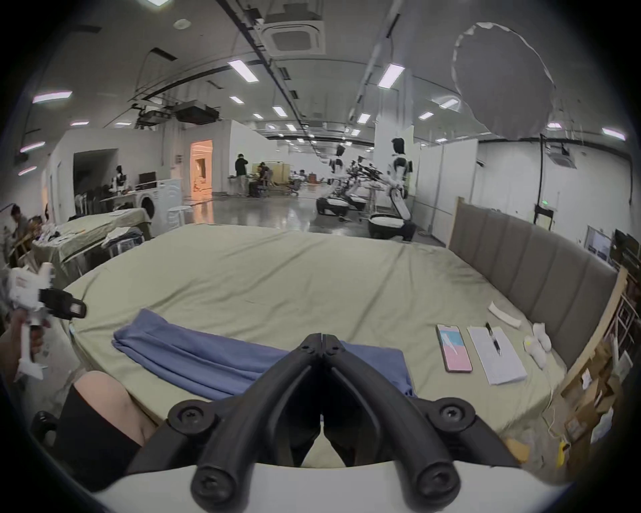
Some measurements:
straight-line distance the point at 190,394 to the point at 334,226 (cm) = 334.9
camera range to the point at 277,123 (cm) = 696.7
distance from camera to the point at 247,314 (cm) = 46.1
which nearer the point at 453,198 or the point at 190,394 = point at 190,394
camera range to the point at 334,226 (cm) = 344.4
